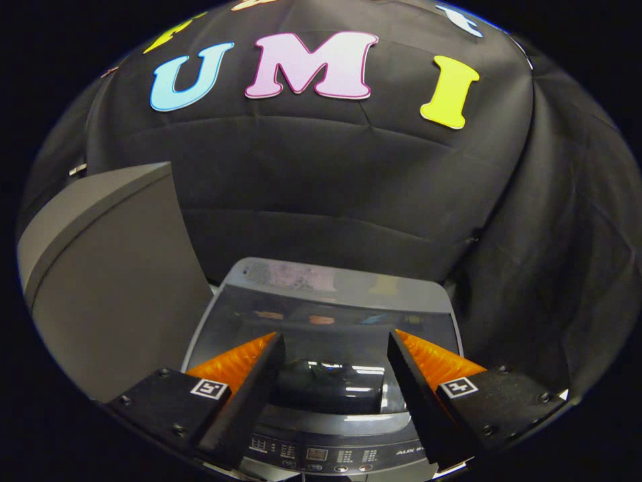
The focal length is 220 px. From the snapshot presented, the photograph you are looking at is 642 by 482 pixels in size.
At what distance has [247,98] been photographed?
0.474 metres

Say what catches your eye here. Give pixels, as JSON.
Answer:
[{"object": "grey top-loading washing machine", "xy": [327, 442]}]

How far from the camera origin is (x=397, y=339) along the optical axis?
12.9 centimetres

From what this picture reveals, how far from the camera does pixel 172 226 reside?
22.6cm

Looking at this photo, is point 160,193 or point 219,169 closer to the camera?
point 160,193

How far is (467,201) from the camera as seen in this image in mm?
630

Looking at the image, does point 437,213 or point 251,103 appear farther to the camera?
point 437,213

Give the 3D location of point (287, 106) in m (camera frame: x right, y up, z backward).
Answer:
(-0.101, 0.432, -0.497)

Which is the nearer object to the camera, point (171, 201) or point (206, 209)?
point (171, 201)

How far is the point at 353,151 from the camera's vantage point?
0.575 meters

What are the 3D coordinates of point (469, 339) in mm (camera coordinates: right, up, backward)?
(601, -462, -658)

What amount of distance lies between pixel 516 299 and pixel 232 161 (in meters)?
1.066

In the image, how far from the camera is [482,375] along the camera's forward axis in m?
0.058

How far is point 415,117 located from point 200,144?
25.89 inches

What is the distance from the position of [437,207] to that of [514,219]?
0.996 ft

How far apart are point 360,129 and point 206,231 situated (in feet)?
2.240

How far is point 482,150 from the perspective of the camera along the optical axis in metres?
0.506

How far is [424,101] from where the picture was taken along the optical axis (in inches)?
17.56
